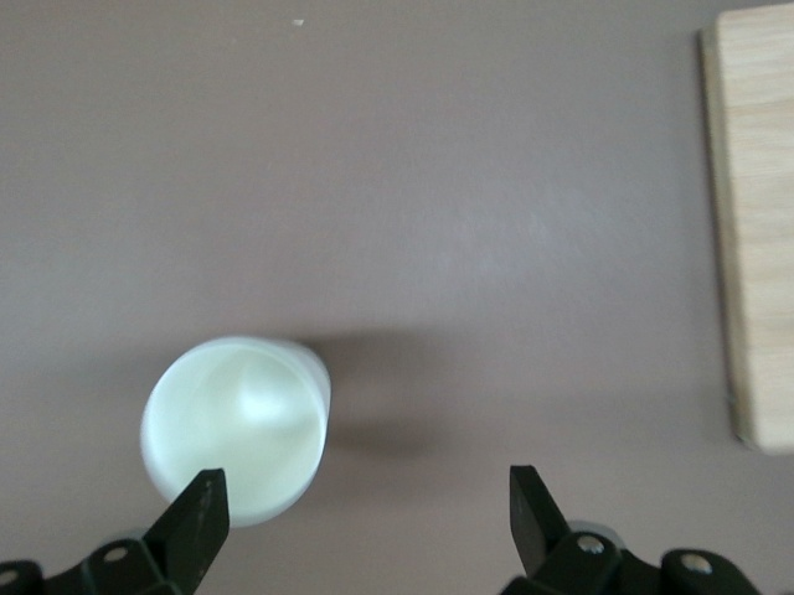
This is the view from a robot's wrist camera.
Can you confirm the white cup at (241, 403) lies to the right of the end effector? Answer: no
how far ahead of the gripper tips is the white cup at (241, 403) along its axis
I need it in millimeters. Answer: roughly 98 millimeters
